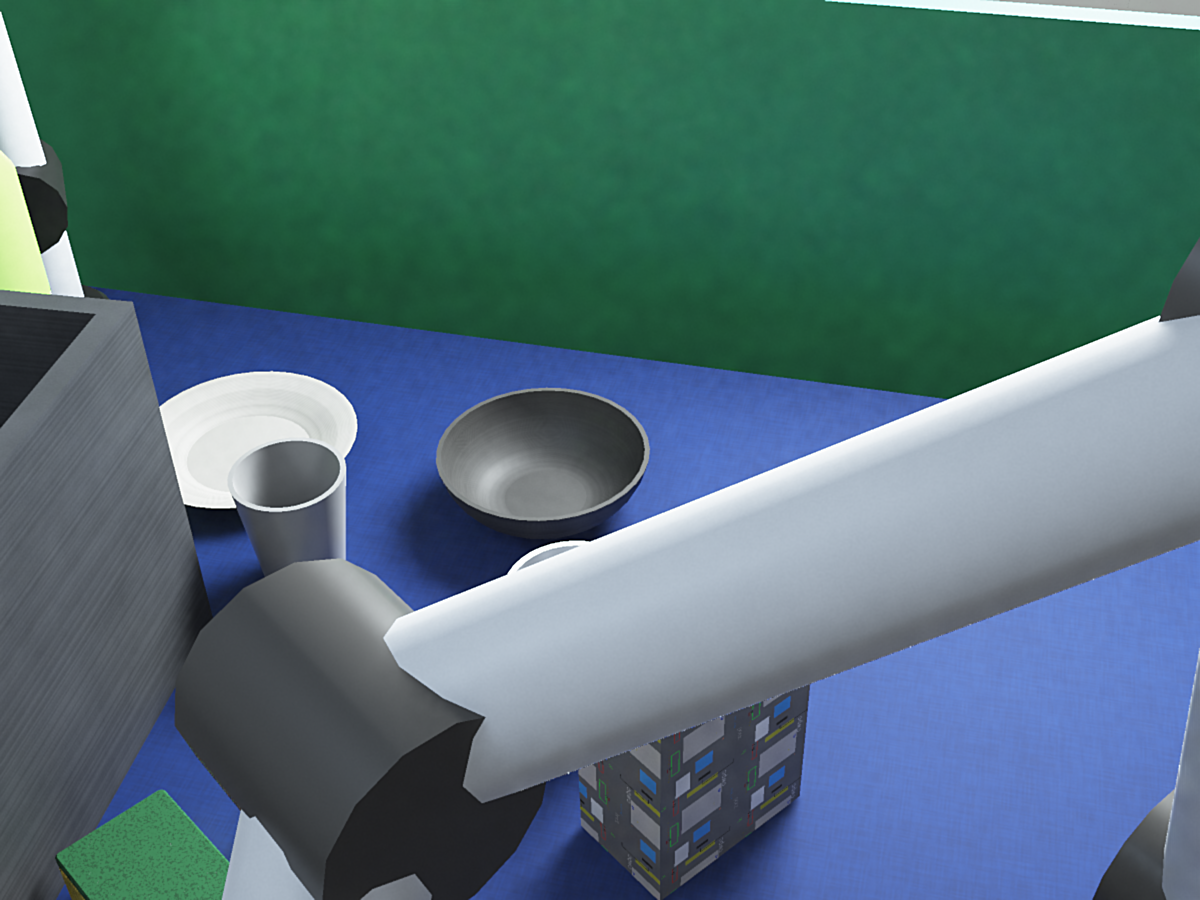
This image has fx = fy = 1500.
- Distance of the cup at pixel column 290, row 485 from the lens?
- 898 millimetres
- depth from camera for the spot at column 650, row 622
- 354 millimetres
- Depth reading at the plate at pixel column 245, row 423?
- 1021 millimetres
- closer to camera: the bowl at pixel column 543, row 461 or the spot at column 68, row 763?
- the spot at column 68, row 763
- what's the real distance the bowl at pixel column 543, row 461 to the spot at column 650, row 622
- 630 millimetres
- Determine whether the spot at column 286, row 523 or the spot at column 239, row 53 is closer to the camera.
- the spot at column 286, row 523
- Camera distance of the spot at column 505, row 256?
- 1165 millimetres
